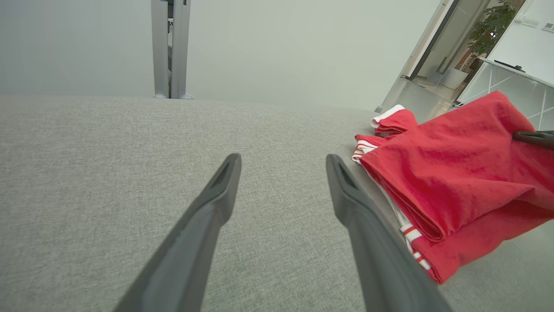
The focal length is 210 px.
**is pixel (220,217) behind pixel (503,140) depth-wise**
no

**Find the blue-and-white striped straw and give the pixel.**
not visible

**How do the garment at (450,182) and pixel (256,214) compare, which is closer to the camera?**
pixel (256,214)

